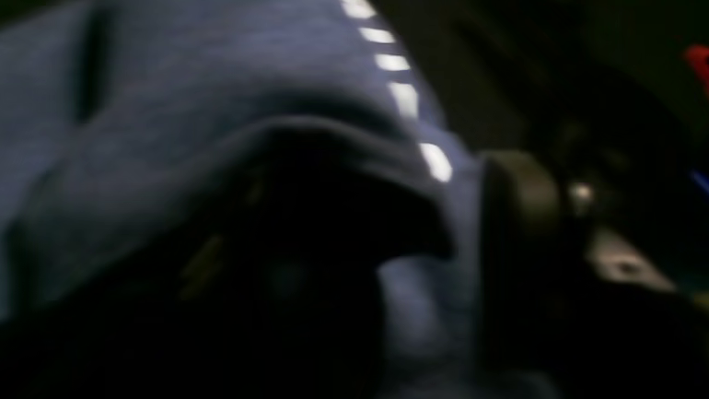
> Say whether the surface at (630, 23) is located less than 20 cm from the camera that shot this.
no
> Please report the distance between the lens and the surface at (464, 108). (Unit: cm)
25 cm
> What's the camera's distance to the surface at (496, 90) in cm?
26 cm
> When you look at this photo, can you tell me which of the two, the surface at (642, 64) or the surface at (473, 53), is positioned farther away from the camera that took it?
the surface at (642, 64)
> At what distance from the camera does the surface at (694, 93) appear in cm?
36 cm
